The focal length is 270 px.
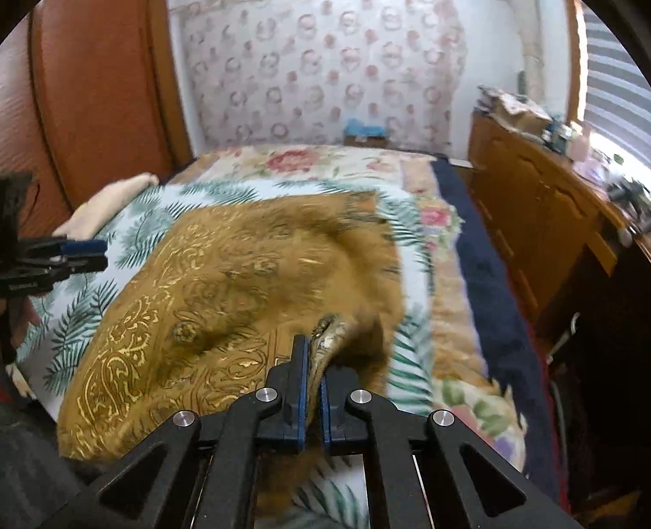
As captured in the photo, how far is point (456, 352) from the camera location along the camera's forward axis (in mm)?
461

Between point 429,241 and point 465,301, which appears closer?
point 465,301

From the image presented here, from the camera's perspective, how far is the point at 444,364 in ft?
1.458

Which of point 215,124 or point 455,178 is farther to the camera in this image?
point 215,124

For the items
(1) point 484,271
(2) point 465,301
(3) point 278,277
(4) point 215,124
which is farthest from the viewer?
(4) point 215,124

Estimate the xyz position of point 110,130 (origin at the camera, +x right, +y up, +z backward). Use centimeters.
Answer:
(-98.3, 64.3, -82.1)

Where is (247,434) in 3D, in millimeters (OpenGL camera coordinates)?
(-21, -46, -59)

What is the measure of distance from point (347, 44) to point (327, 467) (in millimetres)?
2259

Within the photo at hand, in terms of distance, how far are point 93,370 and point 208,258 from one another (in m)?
0.153

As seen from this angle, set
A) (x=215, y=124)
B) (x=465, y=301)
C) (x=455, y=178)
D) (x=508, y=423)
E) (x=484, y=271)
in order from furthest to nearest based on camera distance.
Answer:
(x=215, y=124) → (x=455, y=178) → (x=484, y=271) → (x=465, y=301) → (x=508, y=423)

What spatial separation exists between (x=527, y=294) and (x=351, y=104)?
5.875 ft

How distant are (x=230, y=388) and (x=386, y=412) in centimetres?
9.8

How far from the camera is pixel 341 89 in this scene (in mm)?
1764

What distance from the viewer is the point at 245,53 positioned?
62.59 inches

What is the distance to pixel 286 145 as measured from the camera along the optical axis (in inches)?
59.26

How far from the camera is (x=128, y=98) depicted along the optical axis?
34.12 inches

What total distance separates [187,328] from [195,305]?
20 mm

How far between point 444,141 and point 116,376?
2.341 meters

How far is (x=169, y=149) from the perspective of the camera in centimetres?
128.4

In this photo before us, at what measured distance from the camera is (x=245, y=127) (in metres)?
2.036

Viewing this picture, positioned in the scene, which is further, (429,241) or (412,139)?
(412,139)

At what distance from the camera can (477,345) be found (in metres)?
0.468

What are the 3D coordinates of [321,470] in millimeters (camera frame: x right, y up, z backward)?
(0, -131, -134)
